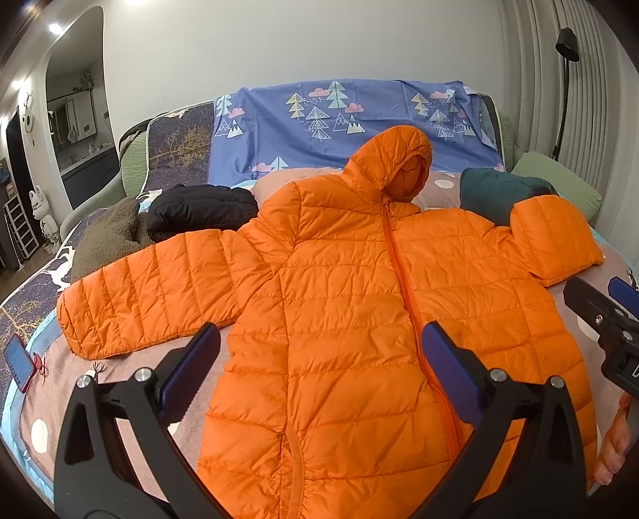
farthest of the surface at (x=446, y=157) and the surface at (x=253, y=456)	surface at (x=446, y=157)
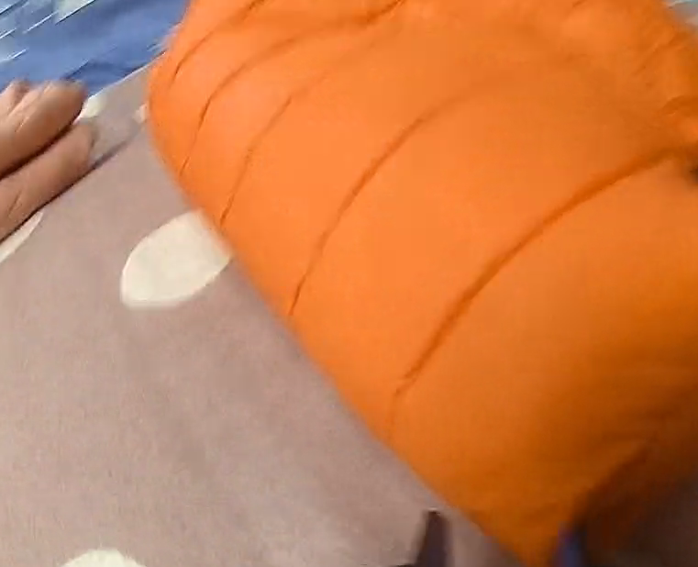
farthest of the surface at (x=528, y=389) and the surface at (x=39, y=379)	surface at (x=39, y=379)
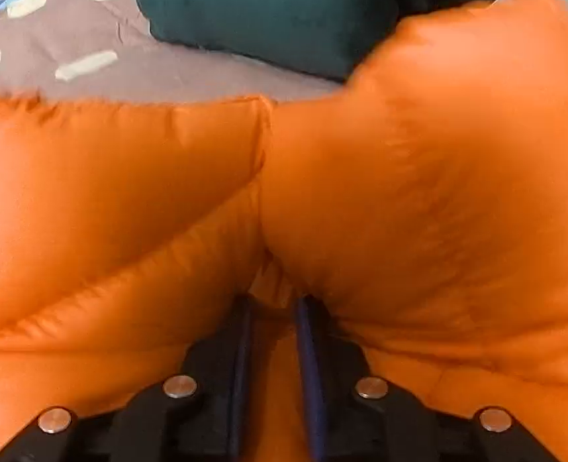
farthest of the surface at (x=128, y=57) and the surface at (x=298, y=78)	surface at (x=128, y=57)
